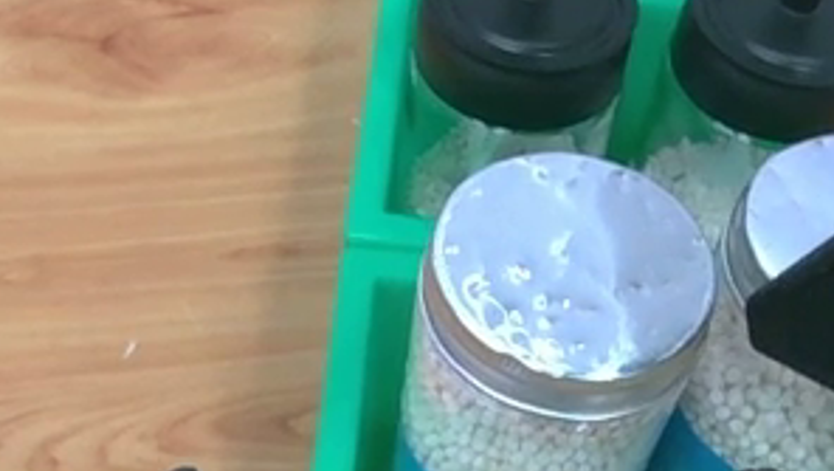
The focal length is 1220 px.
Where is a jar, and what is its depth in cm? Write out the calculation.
Pixel: (570, 266)
Endpoints: (407, 366), (653, 448)
Apparent size = sqrt((653 - 407)^2 + (448 - 366)^2) = 259 px
Actual size: about 5.3 cm
Depth = focal length * actual size / apparent size = 1220 * 5.3 / 259 = 25.0 cm
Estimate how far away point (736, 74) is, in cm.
33.8
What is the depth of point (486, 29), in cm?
33.1
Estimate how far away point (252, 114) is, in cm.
45.4
